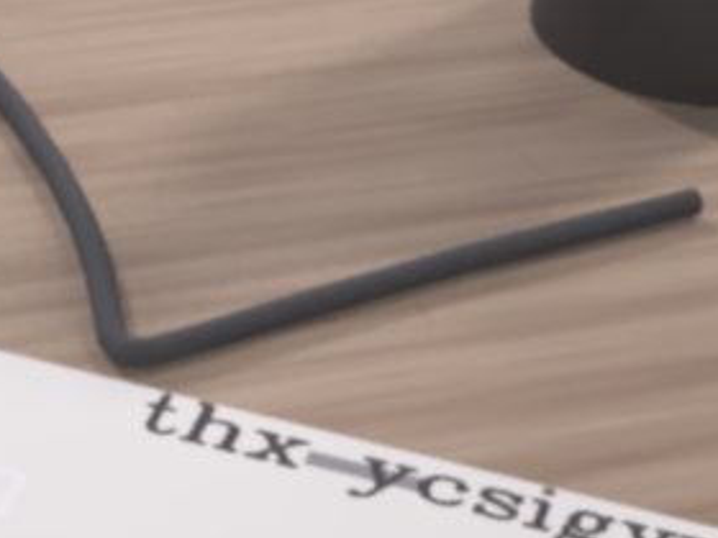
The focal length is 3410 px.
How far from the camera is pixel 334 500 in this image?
1.693 ft

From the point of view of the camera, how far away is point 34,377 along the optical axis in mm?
535

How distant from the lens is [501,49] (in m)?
0.646

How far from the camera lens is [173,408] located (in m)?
0.532

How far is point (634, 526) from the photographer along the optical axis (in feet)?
1.703
